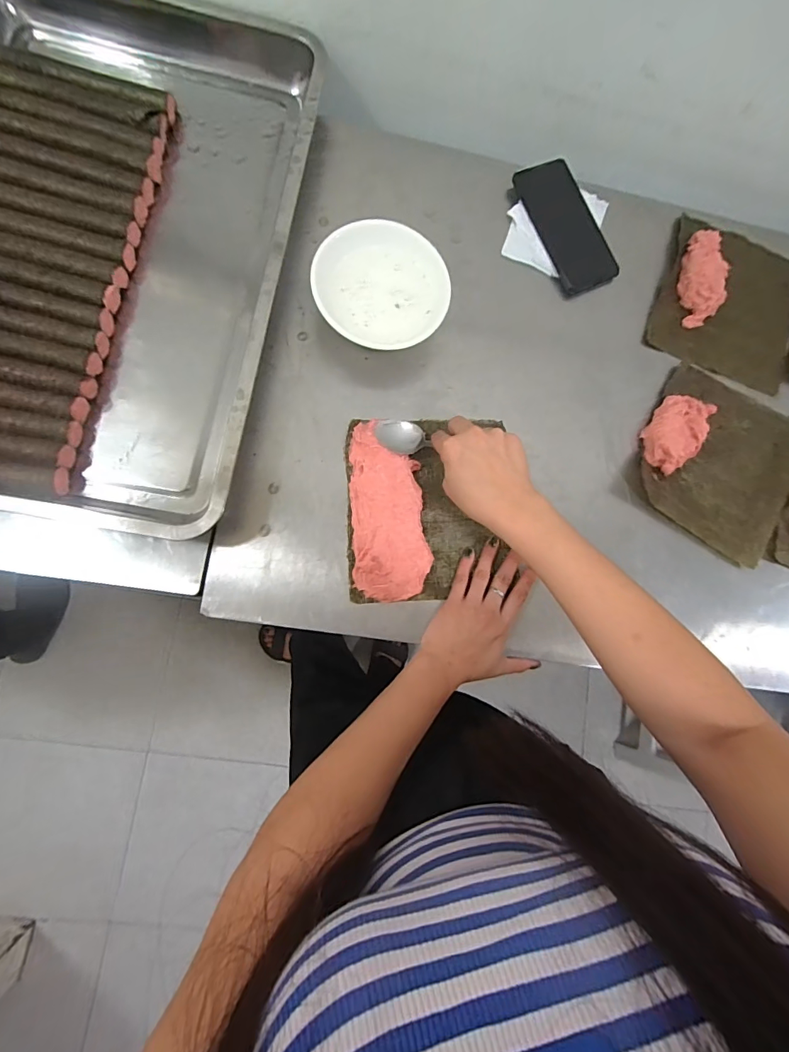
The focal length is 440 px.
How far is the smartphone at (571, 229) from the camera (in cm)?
54.8
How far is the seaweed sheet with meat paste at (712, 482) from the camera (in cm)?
51.9
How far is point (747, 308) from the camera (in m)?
0.539
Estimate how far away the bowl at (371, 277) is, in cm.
48.0
